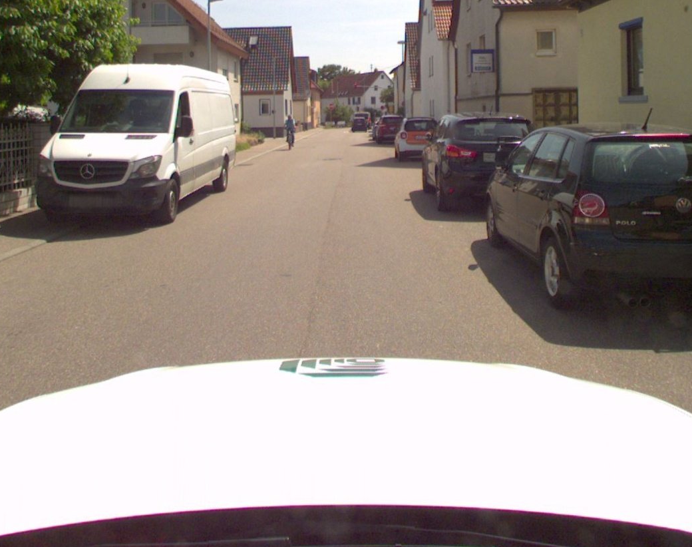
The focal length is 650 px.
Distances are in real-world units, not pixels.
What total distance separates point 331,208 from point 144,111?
3.81 m

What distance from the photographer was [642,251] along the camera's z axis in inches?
189

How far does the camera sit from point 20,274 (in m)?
6.88

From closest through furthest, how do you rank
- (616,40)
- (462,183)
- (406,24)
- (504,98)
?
(462,183), (616,40), (504,98), (406,24)

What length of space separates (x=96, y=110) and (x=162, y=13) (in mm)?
30006

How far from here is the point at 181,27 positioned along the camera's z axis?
30.5 metres

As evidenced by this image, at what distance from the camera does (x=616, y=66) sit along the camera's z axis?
11.9m

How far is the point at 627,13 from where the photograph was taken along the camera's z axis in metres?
11.1

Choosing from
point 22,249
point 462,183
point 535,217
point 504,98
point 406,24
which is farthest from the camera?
point 406,24

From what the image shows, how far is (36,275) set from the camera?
6.87 m

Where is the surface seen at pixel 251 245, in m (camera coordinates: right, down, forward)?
(-1.18, -0.37, 8.04)

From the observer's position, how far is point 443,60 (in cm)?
3435

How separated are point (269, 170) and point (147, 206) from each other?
35.3ft

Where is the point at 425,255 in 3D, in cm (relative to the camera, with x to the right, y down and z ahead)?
(85, -22, 718)

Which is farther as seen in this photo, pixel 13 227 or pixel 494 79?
pixel 494 79

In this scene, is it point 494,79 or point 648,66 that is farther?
point 494,79

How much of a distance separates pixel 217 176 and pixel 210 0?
544 inches

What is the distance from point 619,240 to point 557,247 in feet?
1.80

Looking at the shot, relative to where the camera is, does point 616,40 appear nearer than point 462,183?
No

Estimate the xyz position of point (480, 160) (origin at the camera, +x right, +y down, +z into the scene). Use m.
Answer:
(2.07, -1.76, 10.01)

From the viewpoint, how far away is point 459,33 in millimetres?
28103

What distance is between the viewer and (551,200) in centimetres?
508

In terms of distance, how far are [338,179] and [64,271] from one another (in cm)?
980
